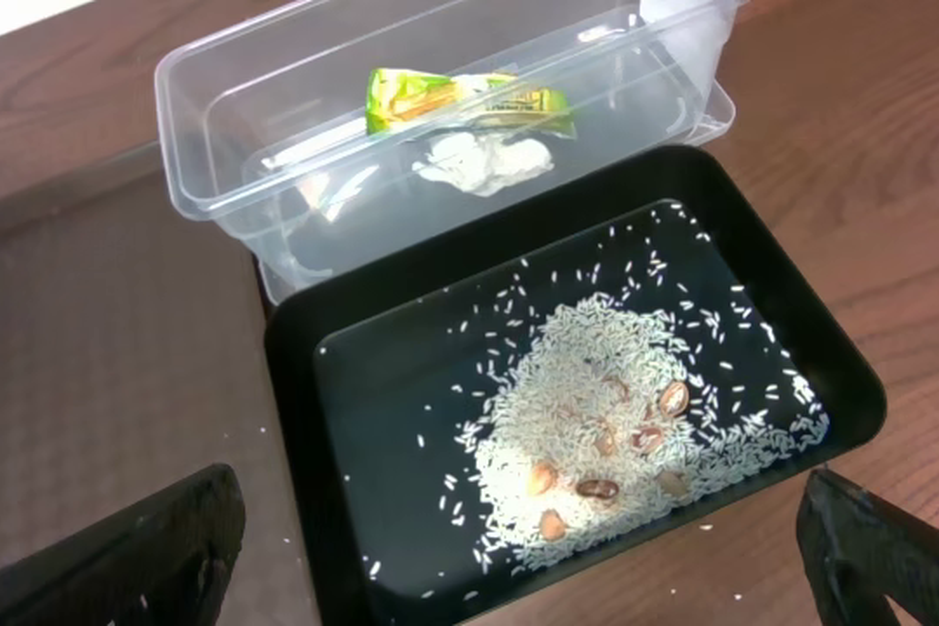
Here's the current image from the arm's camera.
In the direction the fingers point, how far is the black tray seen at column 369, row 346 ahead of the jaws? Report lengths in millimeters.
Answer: 220 mm
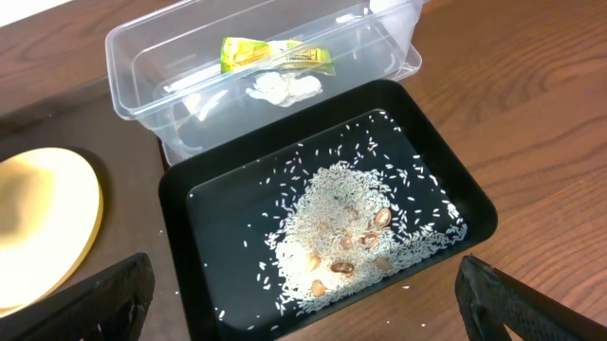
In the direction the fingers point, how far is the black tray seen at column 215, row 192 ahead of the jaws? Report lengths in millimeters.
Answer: 217 mm
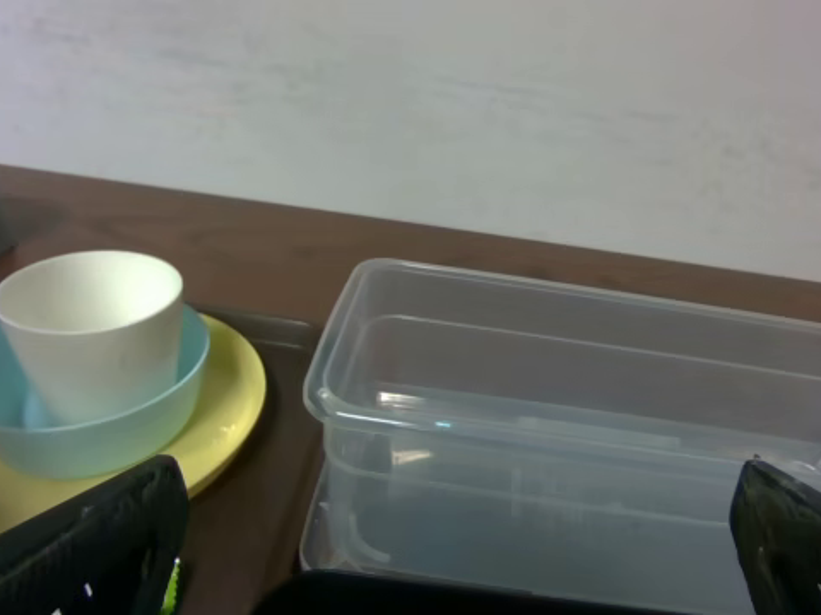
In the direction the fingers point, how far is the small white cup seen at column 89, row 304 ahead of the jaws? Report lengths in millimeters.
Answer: 181 mm
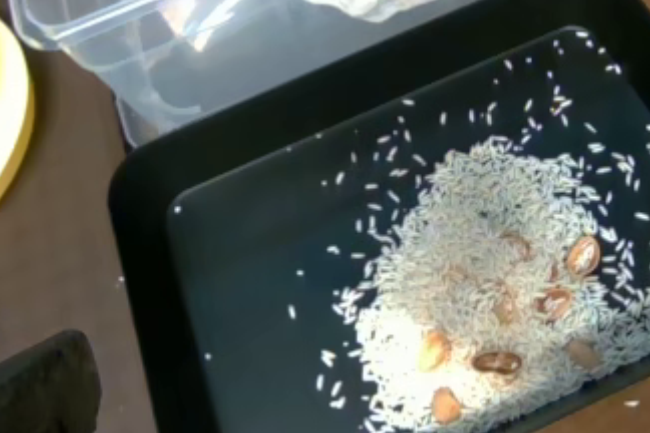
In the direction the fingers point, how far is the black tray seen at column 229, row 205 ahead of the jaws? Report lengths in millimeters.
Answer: 217 mm
